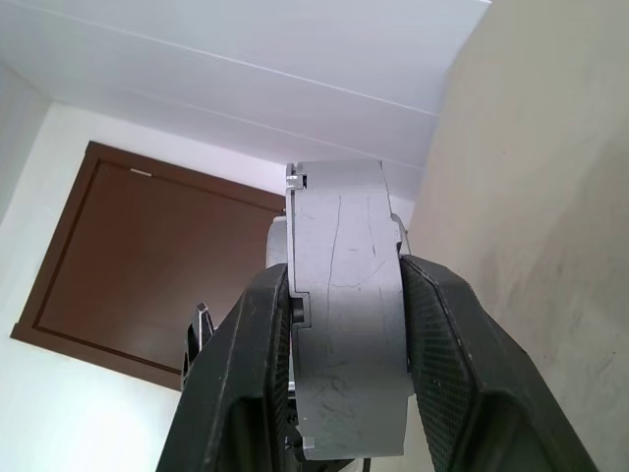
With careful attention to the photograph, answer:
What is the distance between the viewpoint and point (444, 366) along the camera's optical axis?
0.068 metres

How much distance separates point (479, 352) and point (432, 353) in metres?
0.011

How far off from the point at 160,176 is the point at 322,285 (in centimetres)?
141.9

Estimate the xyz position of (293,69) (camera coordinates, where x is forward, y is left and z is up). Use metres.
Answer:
(0.906, 0.040, 0.392)

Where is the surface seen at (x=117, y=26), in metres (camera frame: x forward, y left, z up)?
(0.919, 0.464, 0.505)

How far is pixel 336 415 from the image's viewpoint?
0.310ft

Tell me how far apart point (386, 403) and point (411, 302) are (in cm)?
2.6

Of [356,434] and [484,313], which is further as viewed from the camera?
[356,434]

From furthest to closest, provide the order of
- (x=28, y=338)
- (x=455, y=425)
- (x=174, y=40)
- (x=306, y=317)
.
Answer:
(x=28, y=338)
(x=174, y=40)
(x=306, y=317)
(x=455, y=425)

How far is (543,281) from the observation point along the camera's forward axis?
0.230 meters

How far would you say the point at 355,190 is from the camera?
0.339 feet

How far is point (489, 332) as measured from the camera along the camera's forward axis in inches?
2.60

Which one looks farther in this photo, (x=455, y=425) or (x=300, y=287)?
(x=300, y=287)

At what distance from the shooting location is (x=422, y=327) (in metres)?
0.077

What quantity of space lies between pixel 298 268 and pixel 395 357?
29 millimetres

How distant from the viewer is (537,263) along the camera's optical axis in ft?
0.796

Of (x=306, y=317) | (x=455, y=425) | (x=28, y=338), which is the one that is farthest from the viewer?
(x=28, y=338)

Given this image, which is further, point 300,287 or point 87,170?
point 87,170

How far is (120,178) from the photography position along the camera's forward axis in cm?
138.5

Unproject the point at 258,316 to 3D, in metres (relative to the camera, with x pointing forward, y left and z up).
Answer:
(0.072, 0.010, -0.015)

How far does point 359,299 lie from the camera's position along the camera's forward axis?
0.087m

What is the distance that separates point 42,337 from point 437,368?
61.14 inches

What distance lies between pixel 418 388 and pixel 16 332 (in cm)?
160.4
